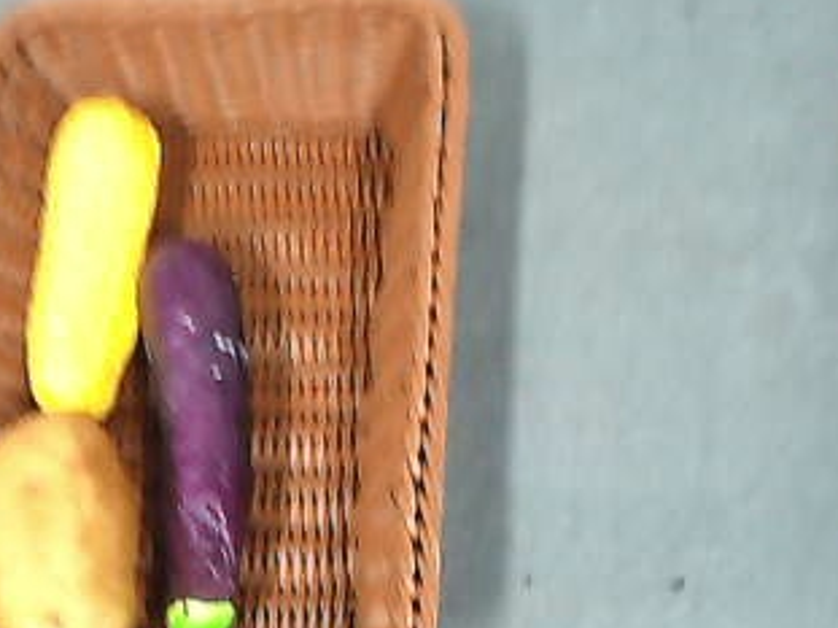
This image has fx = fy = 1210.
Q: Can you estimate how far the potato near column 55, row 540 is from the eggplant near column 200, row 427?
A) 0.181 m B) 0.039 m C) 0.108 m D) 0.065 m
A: D
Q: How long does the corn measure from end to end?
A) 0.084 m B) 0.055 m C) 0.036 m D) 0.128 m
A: D
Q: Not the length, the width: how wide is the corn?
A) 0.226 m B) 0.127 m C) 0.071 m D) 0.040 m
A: D
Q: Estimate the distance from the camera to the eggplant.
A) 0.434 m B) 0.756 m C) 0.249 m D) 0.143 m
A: A
